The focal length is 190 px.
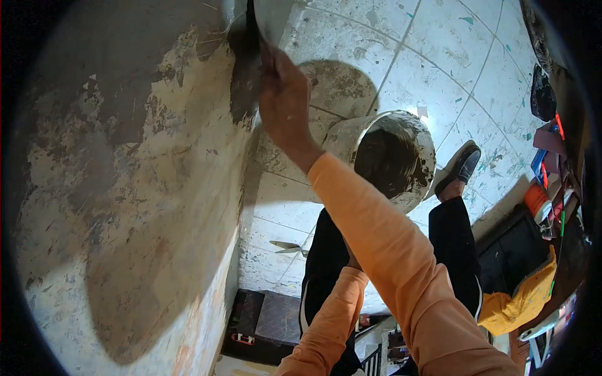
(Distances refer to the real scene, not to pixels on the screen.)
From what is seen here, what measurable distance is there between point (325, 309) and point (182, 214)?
31.4 centimetres

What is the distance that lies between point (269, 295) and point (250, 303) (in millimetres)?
229

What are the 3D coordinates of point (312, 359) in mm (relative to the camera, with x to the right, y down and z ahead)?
(19, 307, 254)

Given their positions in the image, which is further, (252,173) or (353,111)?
(252,173)

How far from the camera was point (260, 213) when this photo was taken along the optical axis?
2.991 ft

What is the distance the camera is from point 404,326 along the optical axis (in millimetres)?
174

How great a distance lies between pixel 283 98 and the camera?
0.223 metres

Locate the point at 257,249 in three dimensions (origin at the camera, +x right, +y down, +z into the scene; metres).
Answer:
(-0.289, 0.366, 1.175)

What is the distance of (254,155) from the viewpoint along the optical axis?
68.3cm

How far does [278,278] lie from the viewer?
1.432 metres

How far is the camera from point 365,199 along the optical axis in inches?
8.87

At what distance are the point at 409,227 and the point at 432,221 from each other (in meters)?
0.551

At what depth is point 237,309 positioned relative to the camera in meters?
1.639

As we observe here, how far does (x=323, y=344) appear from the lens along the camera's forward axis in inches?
10.90

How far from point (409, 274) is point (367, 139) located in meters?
0.457

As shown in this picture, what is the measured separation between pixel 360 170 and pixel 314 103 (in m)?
0.255

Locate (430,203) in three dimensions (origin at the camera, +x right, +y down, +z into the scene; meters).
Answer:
(0.567, 0.052, 0.720)

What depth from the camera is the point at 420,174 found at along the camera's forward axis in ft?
1.408

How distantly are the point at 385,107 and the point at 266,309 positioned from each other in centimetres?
190.8

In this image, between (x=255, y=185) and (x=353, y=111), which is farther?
(x=255, y=185)
